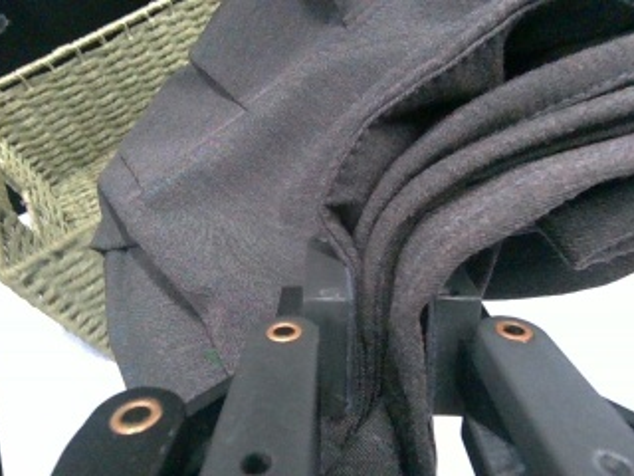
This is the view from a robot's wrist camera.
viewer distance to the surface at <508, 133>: 7.0 cm.
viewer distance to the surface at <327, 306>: 7.7 cm.
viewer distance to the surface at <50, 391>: 33.3 cm.
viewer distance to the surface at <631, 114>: 6.6 cm.
